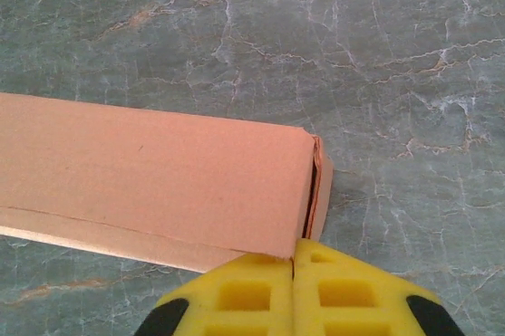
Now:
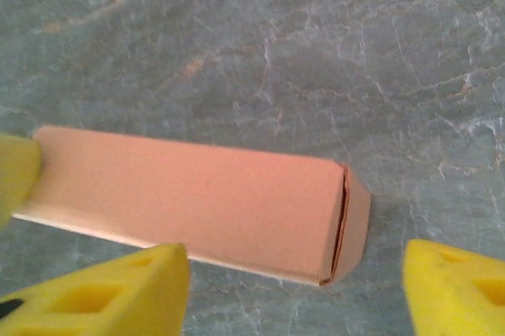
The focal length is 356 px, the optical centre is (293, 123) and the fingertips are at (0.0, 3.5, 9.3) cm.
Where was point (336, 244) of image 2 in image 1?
[307, 220]
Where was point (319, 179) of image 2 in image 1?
[288, 149]
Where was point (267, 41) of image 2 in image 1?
out of view
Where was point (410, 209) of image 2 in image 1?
[374, 188]
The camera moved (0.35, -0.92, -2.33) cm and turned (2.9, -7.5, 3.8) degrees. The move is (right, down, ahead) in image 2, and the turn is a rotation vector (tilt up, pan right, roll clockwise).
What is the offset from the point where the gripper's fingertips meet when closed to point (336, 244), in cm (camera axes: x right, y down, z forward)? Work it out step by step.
Match in image 1: (307, 220)
Lens distortion: small
With the camera's turn undone = (307, 220) rotated by (-2.9, 7.5, -3.8) degrees = (362, 239)
Disparity in x = 362 - 336 = 26 px
Pixels from centre = 362 - 293 = 69 px
Depth = (focal length * move right - pixels from centre * move ahead) / disparity = (356 * 0.35 - 69 * (-2.33)) / 26 = (124.6 - (-160.77)) / 26 = 285.37 / 26 = 11.0 cm
Right of the camera = (x - centre x) * depth / focal length = (336 - 293) * 11.0 / 356 = 1.3 cm
Down from the camera = (y - centre y) * depth / focal length = (244 - 123) * 11.0 / 356 = 3.7 cm
Offset = (right, down, depth) - fingertips = (1.3, 3.7, 11.0) - (0.0, 3.5, 9.3) = (1.3, 0.2, 1.7) cm
Between the fingers? maybe
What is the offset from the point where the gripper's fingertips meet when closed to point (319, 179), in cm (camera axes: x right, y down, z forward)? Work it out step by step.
Match in image 1: (288, 149)
Lens distortion: small
With the camera's turn undone = (288, 149) rotated by (-2.9, 7.5, -3.8) degrees = (337, 166)
Disparity in x = 337 - 319 = 18 px
Pixels from centre = 337 - 293 = 44 px
Depth = (focal length * move right - pixels from centre * move ahead) / disparity = (356 * 0.35 - 44 * (-2.33)) / 18 = (124.6 - (-102.52)) / 18 = 227.12 / 18 = 12.6 cm
Right of the camera = (x - centre x) * depth / focal length = (319 - 293) * 12.6 / 356 = 0.9 cm
Down from the camera = (y - centre y) * depth / focal length = (179 - 123) * 12.6 / 356 = 2.0 cm
Offset = (right, down, depth) - fingertips = (0.9, 2.0, 12.6) - (0.0, 3.5, 9.3) = (0.9, -1.5, 3.3) cm
Between the fingers? no
